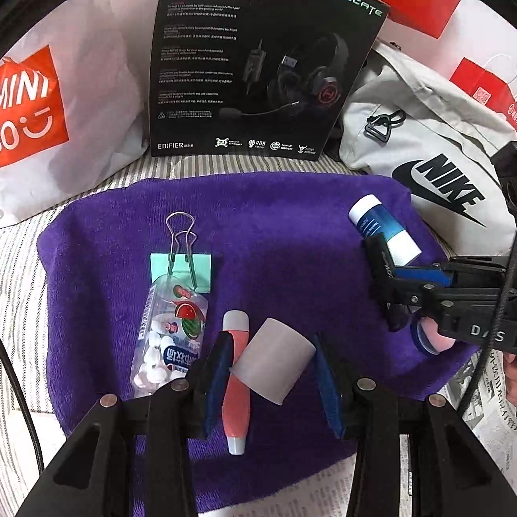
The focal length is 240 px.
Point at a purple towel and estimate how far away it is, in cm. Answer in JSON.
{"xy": [281, 239], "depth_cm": 20.2}
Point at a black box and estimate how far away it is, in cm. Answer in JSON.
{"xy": [246, 76], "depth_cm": 17.3}
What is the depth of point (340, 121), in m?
0.26
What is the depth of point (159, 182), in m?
0.16
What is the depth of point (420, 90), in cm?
16.5
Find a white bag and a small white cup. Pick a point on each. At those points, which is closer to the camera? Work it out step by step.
White bag: at (445, 144), depth ≈ 21.1 cm
Small white cup: at (275, 360), depth ≈ 9.6 cm
Comparison: 9.6 < 21.1
Closer to the camera: small white cup
